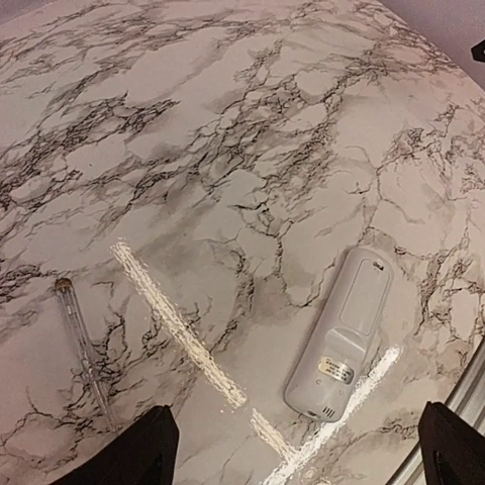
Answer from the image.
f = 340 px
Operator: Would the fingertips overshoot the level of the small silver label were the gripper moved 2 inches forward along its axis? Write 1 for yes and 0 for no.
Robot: 0
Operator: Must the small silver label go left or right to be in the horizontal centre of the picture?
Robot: left
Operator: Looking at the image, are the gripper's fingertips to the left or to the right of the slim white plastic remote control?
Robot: left
